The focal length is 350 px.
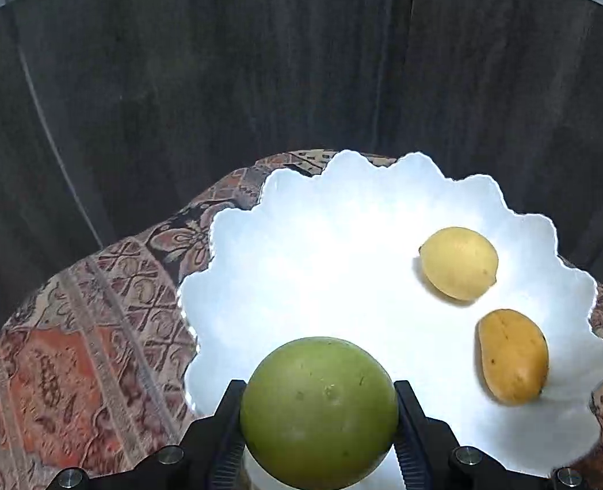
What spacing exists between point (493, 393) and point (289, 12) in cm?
42.0

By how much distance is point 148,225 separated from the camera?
0.402m

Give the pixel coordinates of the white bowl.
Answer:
(231, 276)

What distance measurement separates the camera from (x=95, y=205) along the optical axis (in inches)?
13.43

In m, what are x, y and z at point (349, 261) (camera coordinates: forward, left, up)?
(0.284, -0.039, -0.013)

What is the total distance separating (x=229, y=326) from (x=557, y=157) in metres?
0.384

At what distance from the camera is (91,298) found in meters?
0.274

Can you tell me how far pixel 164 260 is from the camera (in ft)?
0.989

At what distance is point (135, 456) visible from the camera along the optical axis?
0.182 metres

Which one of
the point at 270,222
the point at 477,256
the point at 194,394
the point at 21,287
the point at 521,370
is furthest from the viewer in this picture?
the point at 21,287

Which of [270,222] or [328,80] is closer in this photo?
[270,222]

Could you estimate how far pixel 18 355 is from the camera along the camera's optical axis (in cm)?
22.9

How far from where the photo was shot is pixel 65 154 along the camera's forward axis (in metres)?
0.287

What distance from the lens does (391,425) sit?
9.0 centimetres

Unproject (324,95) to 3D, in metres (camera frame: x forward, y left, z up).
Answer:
(0.454, -0.029, 0.205)

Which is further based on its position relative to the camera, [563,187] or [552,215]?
[552,215]

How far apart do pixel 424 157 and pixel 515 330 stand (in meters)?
0.161

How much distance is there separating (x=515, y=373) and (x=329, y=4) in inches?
16.95

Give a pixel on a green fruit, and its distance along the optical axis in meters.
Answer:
[319, 414], 0.082 meters
